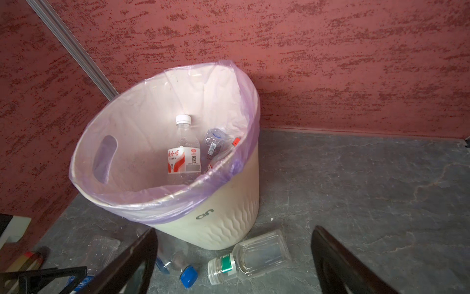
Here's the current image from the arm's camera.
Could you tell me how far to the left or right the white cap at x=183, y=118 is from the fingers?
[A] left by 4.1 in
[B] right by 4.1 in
[A] left by 4.1 in
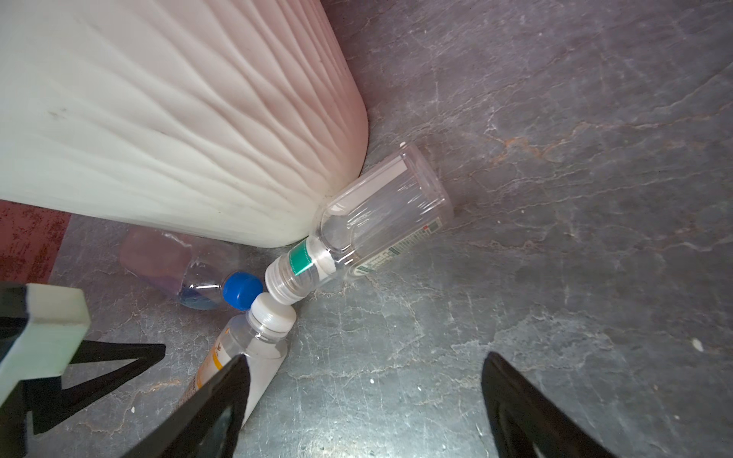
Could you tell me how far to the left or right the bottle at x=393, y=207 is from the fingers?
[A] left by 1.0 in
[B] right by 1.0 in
[B] right by 1.0 in
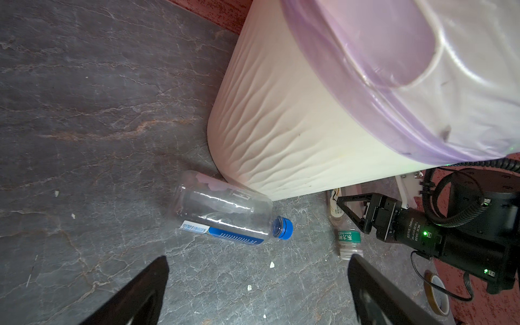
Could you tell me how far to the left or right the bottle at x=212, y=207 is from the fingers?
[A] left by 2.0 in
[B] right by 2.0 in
[A] left by 2.0 in
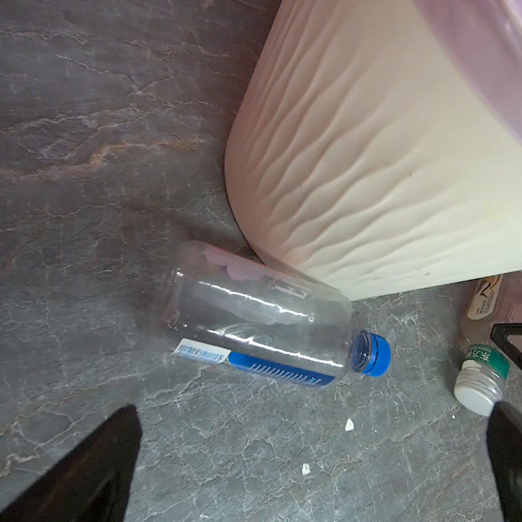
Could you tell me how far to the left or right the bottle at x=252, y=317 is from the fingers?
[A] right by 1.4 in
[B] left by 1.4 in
[B] left by 1.4 in
